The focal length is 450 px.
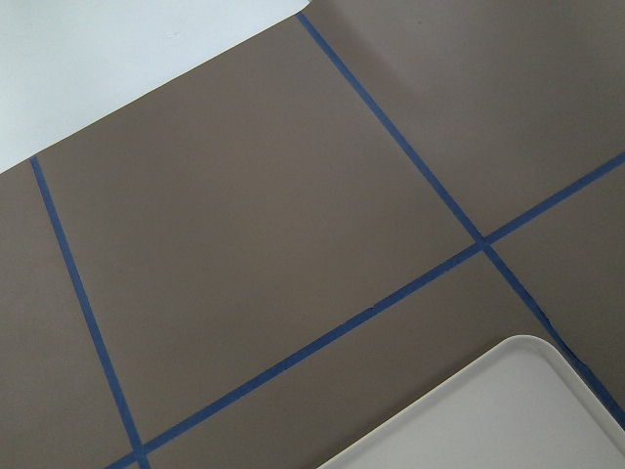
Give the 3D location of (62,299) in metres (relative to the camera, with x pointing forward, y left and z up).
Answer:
(0.512, 0.282, -0.070)

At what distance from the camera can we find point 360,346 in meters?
0.450

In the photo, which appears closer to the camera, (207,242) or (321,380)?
(321,380)

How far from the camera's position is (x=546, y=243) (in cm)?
46.2

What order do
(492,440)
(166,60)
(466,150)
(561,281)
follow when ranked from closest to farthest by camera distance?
(492,440) → (561,281) → (466,150) → (166,60)

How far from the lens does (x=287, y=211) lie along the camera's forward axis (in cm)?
51.4

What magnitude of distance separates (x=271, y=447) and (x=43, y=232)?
0.372 m

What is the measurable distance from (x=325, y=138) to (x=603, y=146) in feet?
1.001

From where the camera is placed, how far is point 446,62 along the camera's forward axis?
55.9 cm

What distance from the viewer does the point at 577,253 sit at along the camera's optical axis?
0.455 m

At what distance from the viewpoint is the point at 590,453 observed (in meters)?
0.390

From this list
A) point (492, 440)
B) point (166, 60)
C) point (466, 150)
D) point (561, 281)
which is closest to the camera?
point (492, 440)

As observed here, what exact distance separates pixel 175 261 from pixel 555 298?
0.398 meters

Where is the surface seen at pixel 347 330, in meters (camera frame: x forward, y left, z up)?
(0.458, -0.034, -0.094)

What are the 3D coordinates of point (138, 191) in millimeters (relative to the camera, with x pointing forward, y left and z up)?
(551, 212, 56)

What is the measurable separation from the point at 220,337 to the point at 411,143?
304 millimetres

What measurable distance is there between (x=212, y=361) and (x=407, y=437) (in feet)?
0.668

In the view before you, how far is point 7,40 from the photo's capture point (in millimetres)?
831

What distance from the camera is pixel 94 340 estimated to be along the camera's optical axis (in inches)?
19.26

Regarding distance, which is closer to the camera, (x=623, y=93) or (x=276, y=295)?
(x=276, y=295)

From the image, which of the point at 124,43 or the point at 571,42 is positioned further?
the point at 124,43

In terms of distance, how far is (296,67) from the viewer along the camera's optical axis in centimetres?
58.6

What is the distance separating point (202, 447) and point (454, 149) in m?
0.409
